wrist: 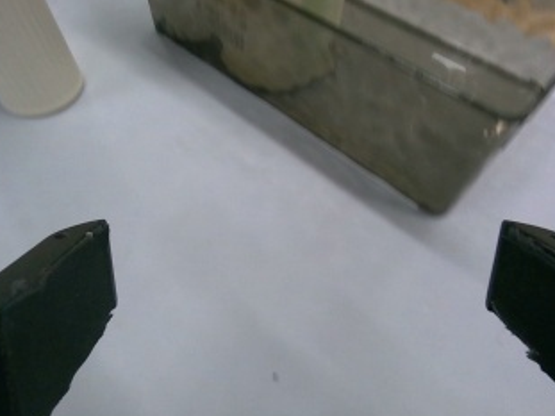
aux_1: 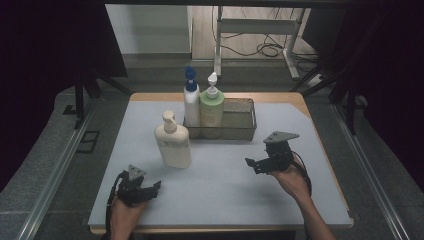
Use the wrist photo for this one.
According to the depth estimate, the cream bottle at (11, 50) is 21.0 centimetres from the camera.
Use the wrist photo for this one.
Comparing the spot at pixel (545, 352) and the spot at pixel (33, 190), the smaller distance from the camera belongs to the spot at pixel (545, 352).
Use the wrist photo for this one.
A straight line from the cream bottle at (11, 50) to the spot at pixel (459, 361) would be 28.1 centimetres long.
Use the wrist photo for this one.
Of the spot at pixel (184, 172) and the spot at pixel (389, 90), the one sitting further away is the spot at pixel (184, 172).
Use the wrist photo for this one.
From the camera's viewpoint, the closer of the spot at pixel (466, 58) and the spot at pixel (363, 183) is the spot at pixel (363, 183).
